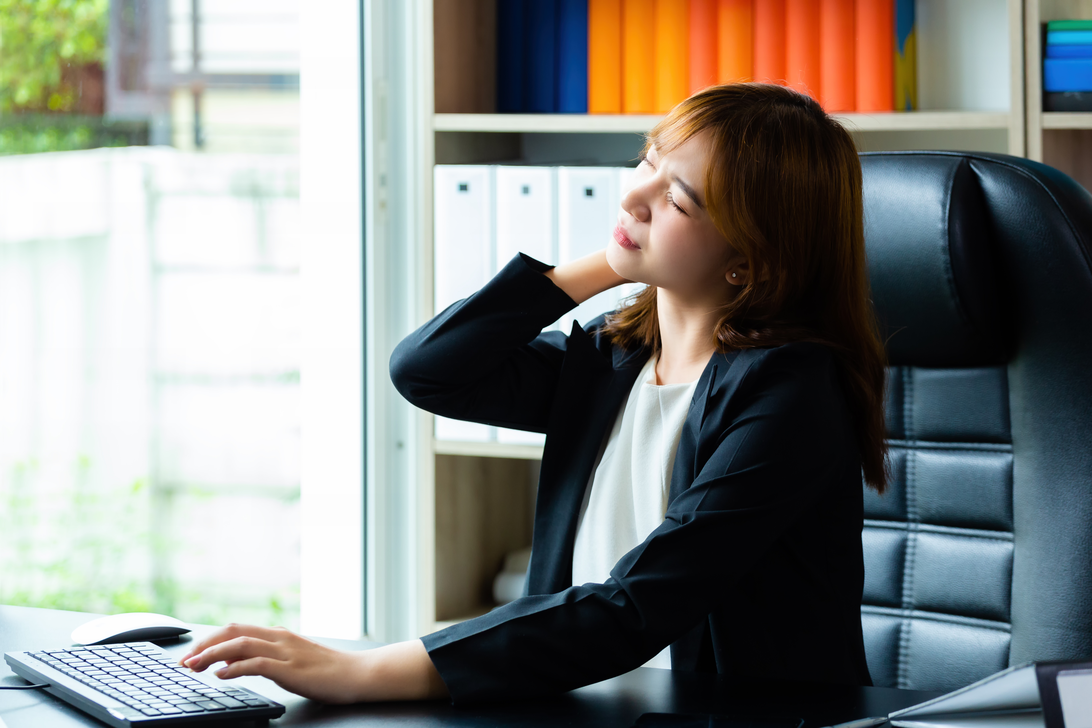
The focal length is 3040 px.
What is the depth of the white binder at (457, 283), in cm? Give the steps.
Endpoints: (462, 166), (462, 439)
Actual span ≈ 33.2 cm
Apparent span = 439 - 166 = 273 px
Distance from the camera = focal length × actual span / apparent span = 3040 × 33.2 / 273 = 369.7 cm
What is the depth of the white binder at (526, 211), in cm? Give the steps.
Endpoints: (500, 166), (500, 269)
Actual span ≈ 12.3 cm
Apparent span = 269 - 166 = 103 px
Distance from the camera = focal length × actual span / apparent span = 3040 × 12.3 / 103 = 363.0 cm
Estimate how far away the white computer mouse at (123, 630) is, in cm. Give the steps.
Endpoints: (71, 633), (187, 624)
Actual span ≈ 11.3 cm
Apparent span = √((187 - 71)² + (633 - 624)²) = 116 px
Distance from the camera = focal length × actual span / apparent span = 3040 × 11.3 / 116 = 296.1 cm
